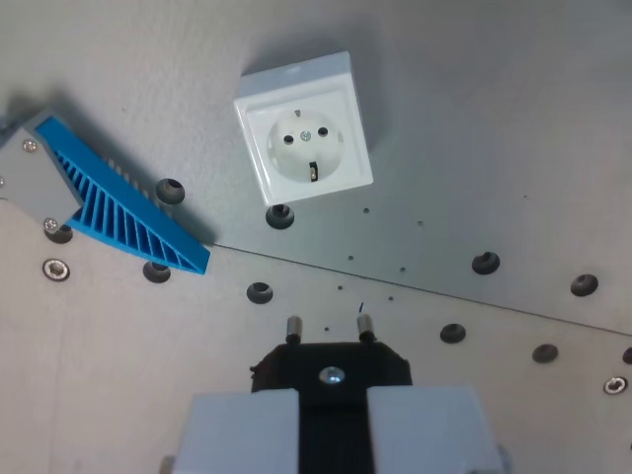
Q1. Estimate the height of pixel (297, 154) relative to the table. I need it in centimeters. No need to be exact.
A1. 3 cm

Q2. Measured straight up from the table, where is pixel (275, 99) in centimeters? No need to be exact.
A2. 5 cm

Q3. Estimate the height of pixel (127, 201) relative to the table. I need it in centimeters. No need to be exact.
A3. 3 cm

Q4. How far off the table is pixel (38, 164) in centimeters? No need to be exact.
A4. 4 cm

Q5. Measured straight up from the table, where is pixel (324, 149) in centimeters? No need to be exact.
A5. 4 cm

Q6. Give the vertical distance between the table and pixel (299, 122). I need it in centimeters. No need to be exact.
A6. 4 cm

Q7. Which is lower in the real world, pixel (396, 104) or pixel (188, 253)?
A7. pixel (396, 104)

